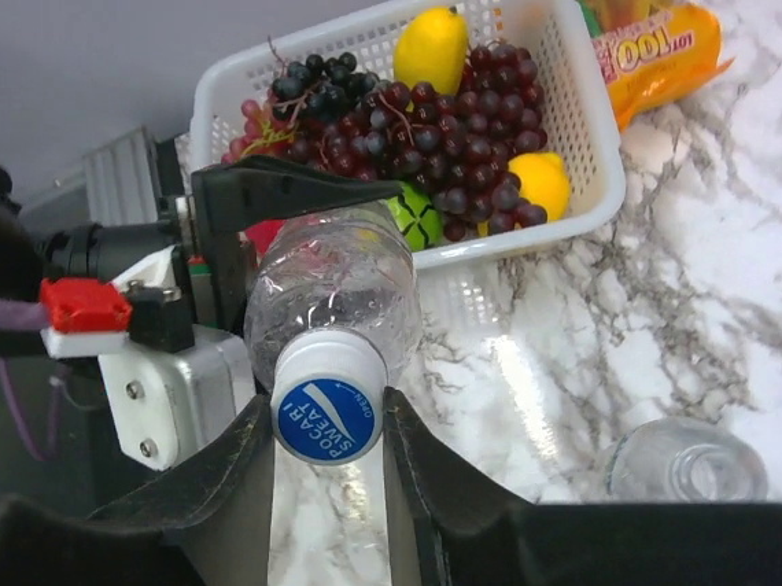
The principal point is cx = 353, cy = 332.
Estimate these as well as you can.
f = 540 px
Give the position of the bottle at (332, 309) in the camera frame (x forward, y left, z up), in cm. -> [16.0, 0.6, 0.7]
